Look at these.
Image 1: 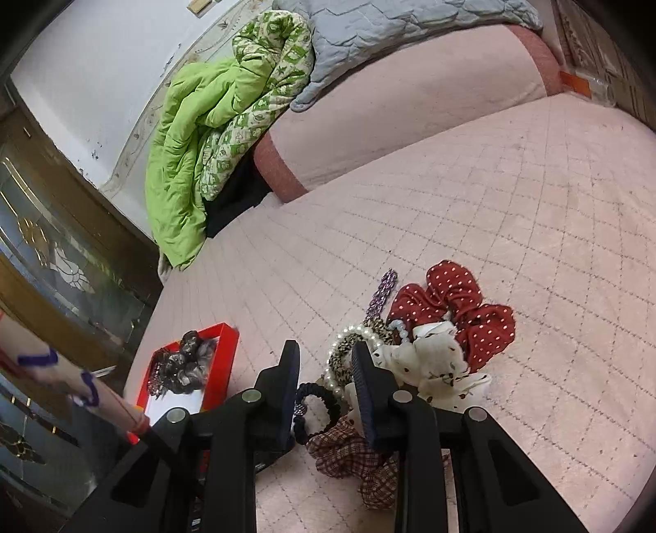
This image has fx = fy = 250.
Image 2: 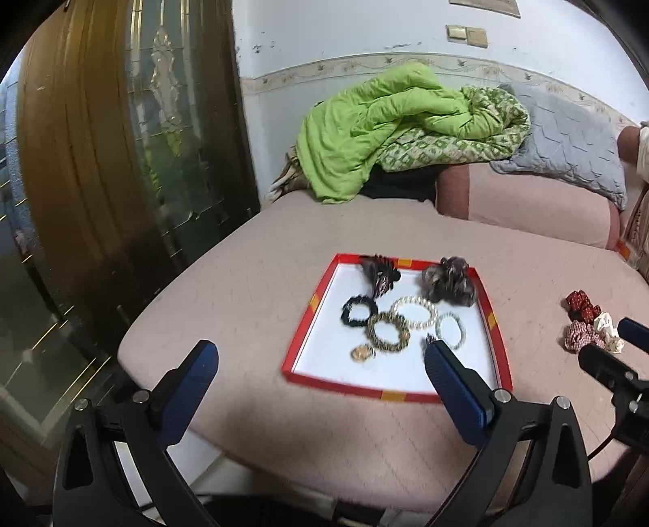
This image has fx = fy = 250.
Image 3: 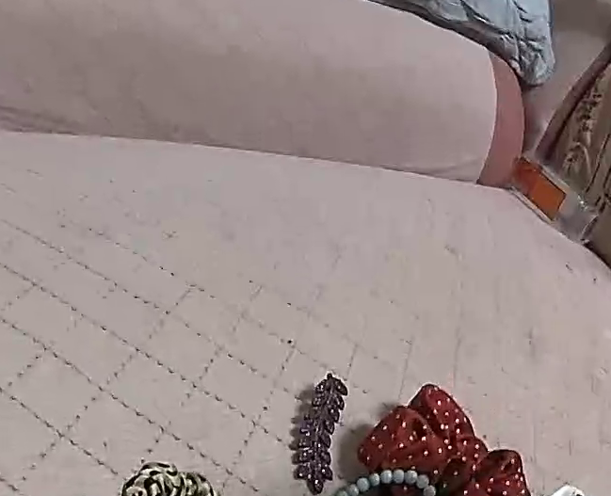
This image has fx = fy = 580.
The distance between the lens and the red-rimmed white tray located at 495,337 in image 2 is 26.4 cm.
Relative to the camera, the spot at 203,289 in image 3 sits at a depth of 33.3 cm.
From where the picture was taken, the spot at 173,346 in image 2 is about 33.2 cm away.
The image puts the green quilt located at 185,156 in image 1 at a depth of 57.6 cm.
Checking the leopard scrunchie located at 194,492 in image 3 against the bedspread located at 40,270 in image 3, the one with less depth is the leopard scrunchie.
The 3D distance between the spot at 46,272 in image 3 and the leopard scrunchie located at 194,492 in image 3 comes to 20.2 cm.
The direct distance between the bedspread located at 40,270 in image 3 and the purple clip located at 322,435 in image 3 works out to 17.5 cm.
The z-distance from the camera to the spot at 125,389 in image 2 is 51.9 cm.
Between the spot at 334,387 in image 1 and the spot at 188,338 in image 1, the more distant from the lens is the spot at 188,338 in image 1.
